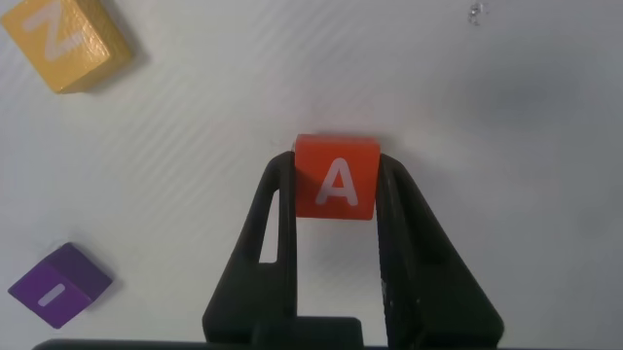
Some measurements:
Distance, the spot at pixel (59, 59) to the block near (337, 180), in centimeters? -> The 3D distance between the spot at pixel (59, 59) and the block near (337, 180) comes to 11.0 cm.
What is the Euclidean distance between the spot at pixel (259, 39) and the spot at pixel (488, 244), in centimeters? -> The distance separating the spot at pixel (259, 39) and the spot at pixel (488, 244) is roughly 14.2 cm.
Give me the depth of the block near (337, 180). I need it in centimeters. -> The camera depth at the block near (337, 180) is 11.6 cm.
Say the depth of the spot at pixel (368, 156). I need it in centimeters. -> As far as I can tell, the spot at pixel (368, 156) is 11.3 cm from the camera.
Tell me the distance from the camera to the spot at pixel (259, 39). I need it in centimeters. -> The distance from the camera to the spot at pixel (259, 39) comes out to 12.6 cm.
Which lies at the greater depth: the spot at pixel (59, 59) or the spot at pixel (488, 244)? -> Depth comparison of the spot at pixel (59, 59) and the spot at pixel (488, 244): the farther is the spot at pixel (488, 244).
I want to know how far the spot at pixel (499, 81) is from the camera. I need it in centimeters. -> The distance between the lens and the spot at pixel (499, 81) is 13.0 cm.
